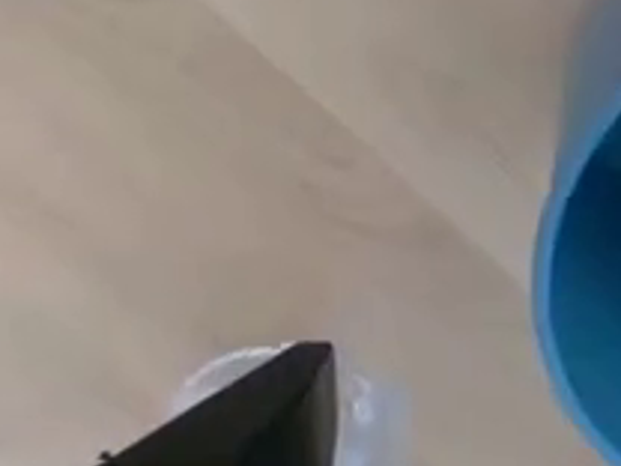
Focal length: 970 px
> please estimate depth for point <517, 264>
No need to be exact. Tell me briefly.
The range from the camera to point <517, 264> is 240mm.
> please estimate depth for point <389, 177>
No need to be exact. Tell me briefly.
The range from the camera to point <389, 177> is 236mm.
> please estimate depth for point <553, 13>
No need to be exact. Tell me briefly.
The range from the camera to point <553, 13> is 213mm.
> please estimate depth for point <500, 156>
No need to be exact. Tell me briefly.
The range from the camera to point <500, 156> is 229mm.
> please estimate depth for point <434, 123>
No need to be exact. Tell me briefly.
The range from the camera to point <434, 123> is 229mm.
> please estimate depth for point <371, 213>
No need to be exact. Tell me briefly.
The range from the camera to point <371, 213> is 241mm.
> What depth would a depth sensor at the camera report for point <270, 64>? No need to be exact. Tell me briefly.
Point <270, 64> lies at roughly 229mm from the camera.
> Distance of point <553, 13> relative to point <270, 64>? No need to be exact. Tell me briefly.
In the real scene, point <270, 64> and point <553, 13> are separated by 67mm, point to point.
